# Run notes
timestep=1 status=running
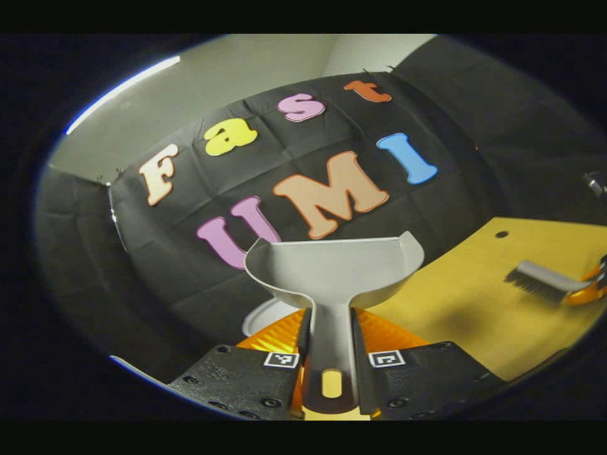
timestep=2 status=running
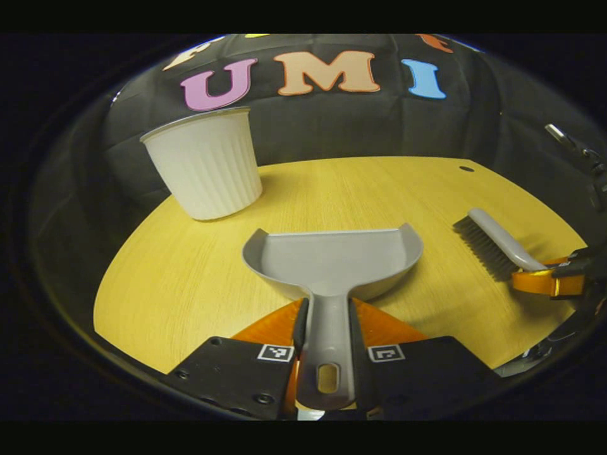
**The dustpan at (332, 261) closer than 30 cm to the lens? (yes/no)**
yes

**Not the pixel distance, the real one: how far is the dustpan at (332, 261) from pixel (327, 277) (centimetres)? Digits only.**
2.4

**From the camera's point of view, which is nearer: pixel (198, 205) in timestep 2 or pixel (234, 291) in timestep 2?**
pixel (234, 291) in timestep 2

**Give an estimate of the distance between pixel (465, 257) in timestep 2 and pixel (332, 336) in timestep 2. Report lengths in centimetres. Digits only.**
21.5

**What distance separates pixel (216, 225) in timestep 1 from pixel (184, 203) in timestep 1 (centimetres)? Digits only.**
15.9

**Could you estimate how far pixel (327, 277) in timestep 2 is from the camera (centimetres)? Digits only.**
20.2

